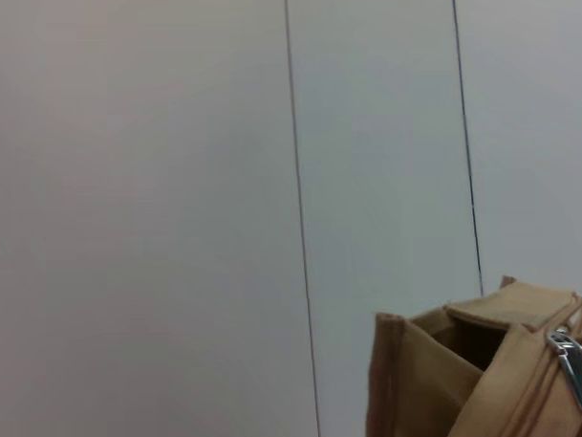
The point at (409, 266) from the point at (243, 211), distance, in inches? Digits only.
12.2
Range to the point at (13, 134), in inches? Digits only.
15.7
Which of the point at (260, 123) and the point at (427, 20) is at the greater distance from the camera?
point at (427, 20)
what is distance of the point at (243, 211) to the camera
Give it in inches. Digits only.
21.4
